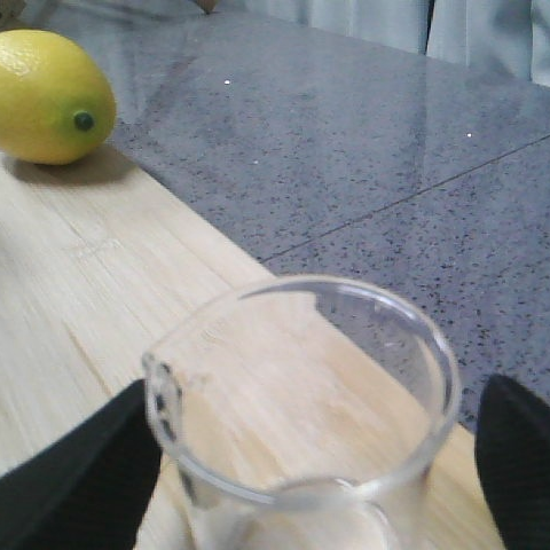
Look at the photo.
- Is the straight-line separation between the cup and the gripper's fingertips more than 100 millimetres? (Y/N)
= N.
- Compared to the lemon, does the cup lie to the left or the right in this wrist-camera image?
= right
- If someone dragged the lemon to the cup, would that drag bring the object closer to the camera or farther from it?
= closer
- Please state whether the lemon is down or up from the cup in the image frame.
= up
